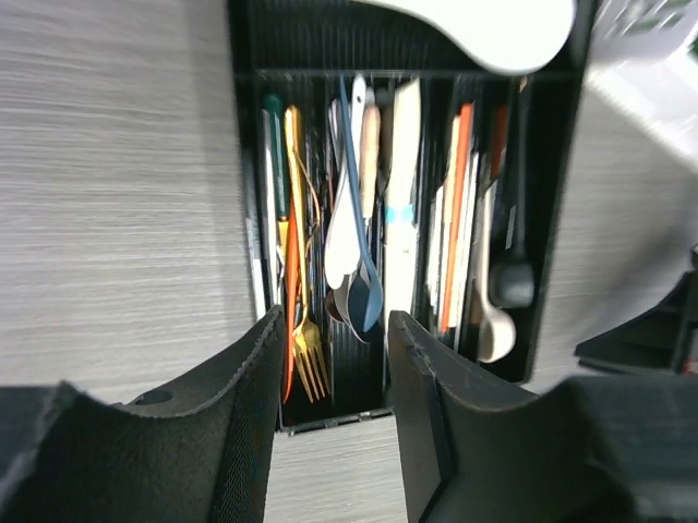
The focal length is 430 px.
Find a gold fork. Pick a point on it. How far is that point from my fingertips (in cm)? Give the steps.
Where the fingertips would meet: at (340, 316), depth ≈ 14.9 cm
Gold fork: at (309, 348), depth ≈ 32.8 cm
Forward = object depth − fingertip depth = 32.8 − 14.9 = 17.9 cm
Right of the fingertips ≈ -2.8 cm
Down from the fingertips ≈ 4.6 cm
Straight-line distance = √(forward² + right² + down²) = √(17.9² + (-2.8)² + 4.6²) = 18.7 cm
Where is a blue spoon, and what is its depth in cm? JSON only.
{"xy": [372, 296], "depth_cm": 30.4}
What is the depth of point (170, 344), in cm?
32.2
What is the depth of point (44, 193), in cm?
26.5
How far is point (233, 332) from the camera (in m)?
0.332
